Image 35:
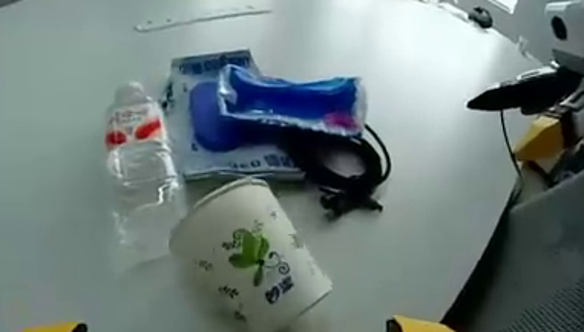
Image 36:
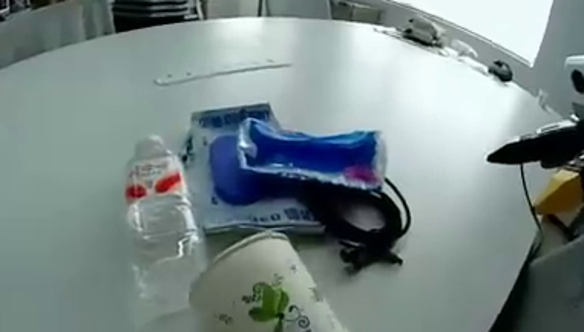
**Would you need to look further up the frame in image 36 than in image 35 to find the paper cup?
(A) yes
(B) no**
(B) no

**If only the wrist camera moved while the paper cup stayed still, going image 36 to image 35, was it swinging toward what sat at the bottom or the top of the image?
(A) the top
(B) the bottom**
(B) the bottom

